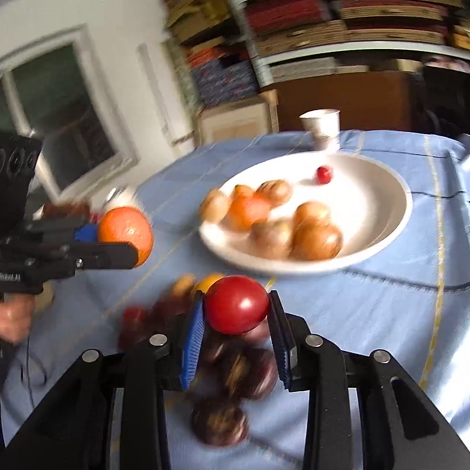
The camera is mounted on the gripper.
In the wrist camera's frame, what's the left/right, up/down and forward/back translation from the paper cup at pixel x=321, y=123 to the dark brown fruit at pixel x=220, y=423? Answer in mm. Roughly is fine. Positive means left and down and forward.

(175, 339, -277)

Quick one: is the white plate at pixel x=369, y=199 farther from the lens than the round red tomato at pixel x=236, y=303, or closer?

farther

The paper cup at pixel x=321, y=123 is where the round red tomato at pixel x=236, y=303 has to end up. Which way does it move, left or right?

right

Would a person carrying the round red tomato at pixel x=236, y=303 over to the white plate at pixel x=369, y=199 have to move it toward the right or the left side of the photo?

right

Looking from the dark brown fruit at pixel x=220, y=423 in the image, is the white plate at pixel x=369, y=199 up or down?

up

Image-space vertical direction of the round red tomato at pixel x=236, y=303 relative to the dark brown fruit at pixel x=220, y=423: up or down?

up

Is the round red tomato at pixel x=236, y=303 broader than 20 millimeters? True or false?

True

